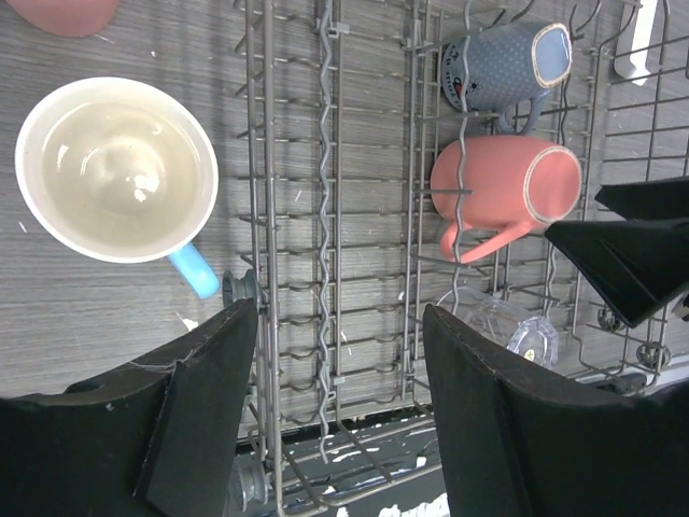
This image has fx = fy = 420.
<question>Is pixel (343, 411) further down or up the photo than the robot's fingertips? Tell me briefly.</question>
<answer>Pixel (343, 411) is further down in the photo.</answer>
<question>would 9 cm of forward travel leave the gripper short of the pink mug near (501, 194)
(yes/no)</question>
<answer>Yes.</answer>
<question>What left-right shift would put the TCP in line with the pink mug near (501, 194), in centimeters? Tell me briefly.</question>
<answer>Roughly 11.8 cm to the right.</answer>
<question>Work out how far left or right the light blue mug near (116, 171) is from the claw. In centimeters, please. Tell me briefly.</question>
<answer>Looks like 14.5 cm to the left.</answer>
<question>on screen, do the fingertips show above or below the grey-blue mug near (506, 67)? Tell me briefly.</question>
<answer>In the picture, the fingertips are below the grey-blue mug near (506, 67).</answer>
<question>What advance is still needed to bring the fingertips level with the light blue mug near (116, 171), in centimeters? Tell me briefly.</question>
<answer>The light blue mug near (116, 171): 13.3 cm.</answer>
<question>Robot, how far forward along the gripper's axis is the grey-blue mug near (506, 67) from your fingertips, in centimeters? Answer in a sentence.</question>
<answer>I'd say 23.4 cm.</answer>
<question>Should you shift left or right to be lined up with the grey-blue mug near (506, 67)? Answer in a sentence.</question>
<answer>It's right for the grey-blue mug near (506, 67).</answer>
